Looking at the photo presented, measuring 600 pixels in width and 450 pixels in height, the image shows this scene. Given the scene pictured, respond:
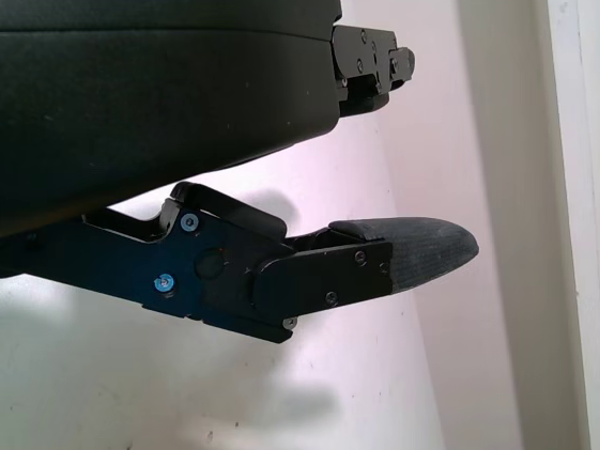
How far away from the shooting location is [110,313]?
0.627 ft

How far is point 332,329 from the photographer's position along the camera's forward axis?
0.365 metres

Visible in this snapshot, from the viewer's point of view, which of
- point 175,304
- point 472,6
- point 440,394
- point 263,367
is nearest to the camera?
point 175,304

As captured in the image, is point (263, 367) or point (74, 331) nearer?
point (74, 331)

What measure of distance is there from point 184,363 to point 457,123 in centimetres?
38.2

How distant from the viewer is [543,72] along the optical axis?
1.320 feet

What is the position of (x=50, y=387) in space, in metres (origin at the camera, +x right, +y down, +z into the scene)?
(-0.098, 0.064, 0.165)

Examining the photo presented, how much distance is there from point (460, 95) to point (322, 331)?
29.3 centimetres

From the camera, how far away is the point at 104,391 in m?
0.184

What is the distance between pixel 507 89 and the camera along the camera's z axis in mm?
425

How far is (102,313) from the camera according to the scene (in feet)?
0.616

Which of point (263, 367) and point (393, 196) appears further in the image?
point (393, 196)

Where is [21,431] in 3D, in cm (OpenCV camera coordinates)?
(-10.3, 7.6, 15.6)

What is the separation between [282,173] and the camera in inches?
12.71

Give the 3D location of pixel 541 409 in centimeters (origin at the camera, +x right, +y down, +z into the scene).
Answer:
(31.1, 23.8, 53.4)

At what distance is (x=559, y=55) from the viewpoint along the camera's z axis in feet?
1.226

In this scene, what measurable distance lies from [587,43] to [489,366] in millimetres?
390

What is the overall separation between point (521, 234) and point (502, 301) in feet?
0.300

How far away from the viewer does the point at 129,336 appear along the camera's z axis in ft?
0.651

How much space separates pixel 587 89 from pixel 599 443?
1.332 feet

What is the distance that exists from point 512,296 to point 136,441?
17.73 inches

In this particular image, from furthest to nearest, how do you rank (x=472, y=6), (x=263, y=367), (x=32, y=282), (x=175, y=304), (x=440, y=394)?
1. (x=440, y=394)
2. (x=472, y=6)
3. (x=263, y=367)
4. (x=32, y=282)
5. (x=175, y=304)

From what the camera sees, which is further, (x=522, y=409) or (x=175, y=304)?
(x=522, y=409)
